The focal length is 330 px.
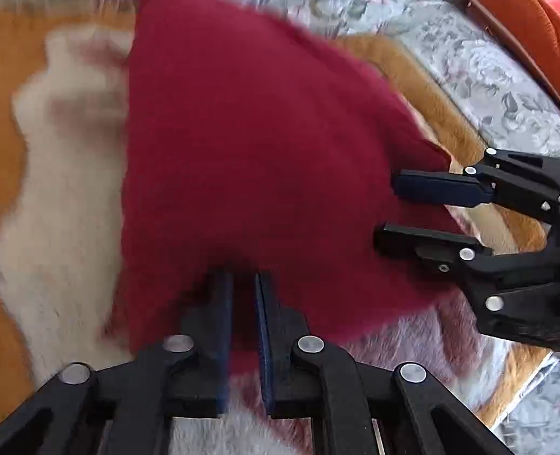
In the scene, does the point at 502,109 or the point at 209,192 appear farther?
the point at 502,109

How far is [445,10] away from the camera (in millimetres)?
455

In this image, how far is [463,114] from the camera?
0.375m

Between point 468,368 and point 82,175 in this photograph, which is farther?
point 468,368

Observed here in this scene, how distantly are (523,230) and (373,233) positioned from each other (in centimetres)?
24.9

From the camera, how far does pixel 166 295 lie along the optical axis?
117 mm

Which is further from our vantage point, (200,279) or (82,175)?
(82,175)

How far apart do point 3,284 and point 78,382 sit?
0.279 ft

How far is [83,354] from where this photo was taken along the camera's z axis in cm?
10.8

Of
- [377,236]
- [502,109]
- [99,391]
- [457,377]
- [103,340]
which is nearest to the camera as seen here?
[99,391]

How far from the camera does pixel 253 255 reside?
145 millimetres

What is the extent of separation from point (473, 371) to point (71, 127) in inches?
12.57

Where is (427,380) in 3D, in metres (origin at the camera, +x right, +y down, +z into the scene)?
(0.037, 0.037, 0.070)

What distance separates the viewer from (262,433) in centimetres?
13.1

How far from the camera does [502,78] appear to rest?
1.274 feet

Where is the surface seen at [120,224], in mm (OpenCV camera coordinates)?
(-74, -1, 144)

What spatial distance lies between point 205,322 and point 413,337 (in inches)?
6.08

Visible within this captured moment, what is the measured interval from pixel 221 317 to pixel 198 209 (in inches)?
2.33

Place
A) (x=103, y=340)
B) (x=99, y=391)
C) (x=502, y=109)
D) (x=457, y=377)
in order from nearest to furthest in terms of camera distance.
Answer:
1. (x=99, y=391)
2. (x=103, y=340)
3. (x=457, y=377)
4. (x=502, y=109)

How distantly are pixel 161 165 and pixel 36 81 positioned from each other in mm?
142

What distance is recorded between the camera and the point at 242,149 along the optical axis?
157 millimetres

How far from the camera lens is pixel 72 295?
0.117 metres

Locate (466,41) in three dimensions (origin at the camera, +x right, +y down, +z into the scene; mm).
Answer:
(317, -290, 421)
